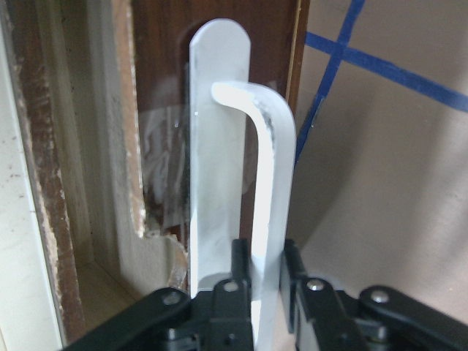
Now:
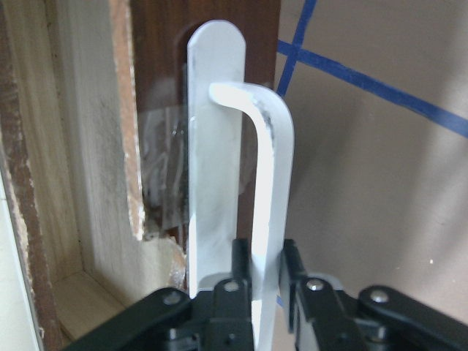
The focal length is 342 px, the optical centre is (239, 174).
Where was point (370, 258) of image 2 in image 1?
[417, 276]
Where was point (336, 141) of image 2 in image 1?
[383, 148]
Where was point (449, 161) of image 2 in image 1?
out of view
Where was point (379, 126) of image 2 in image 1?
[435, 134]
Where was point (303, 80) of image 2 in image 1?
[348, 81]
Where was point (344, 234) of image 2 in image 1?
[388, 248]
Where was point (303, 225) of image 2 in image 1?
[342, 237]
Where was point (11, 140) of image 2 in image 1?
[42, 149]
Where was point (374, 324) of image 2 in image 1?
on the gripper
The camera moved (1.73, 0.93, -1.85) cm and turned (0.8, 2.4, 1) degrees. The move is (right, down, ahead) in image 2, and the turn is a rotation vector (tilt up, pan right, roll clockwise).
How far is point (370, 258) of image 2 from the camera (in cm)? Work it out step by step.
Same point in image 1: (417, 276)
Lens distortion: small
Without the rotation = (417, 276) rotated by (-0.8, -2.4, -1) degrees = (402, 276)
Parallax in x = 402 - 370 = 32 px
Pixels from centre = 402 - 239 = 163 px
Depth = (focal length * move right - pixels from centre * move ahead) / parallax = (342 * 1.73 - 163 * (-1.85)) / 32 = (591.66 - (-301.55)) / 32 = 893.21 / 32 = 27.9 cm
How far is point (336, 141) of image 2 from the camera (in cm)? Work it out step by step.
Same point in image 1: (383, 148)
Lens distortion: small
Without the rotation = (383, 148) rotated by (-0.8, -2.4, -1) degrees = (366, 151)
Parallax in x = 366 - 336 = 30 px
Pixels from centre = 366 - 239 = 127 px
Depth = (focal length * move right - pixels from centre * move ahead) / parallax = (342 * 1.73 - 127 * (-1.85)) / 30 = (591.66 - (-234.95)) / 30 = 826.61 / 30 = 27.6 cm
